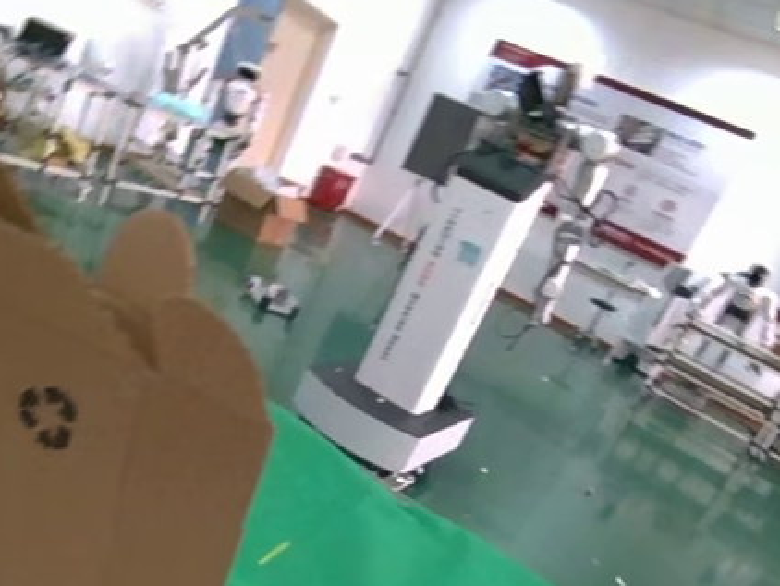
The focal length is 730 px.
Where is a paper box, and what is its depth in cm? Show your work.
Position in the image: (254, 209)
Edge pixels: (225, 191), (296, 226)
Span in pixels = sqrt((296 - 225)^2 + (226 - 191)^2) = 79 px
Real span: about 56.6 cm
Depth = focal length * real span / span in pixels = 730 * 56.6 / 79 = 523.0 cm
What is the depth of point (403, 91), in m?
6.886
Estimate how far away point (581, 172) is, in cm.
250.5
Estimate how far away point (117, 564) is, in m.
0.276
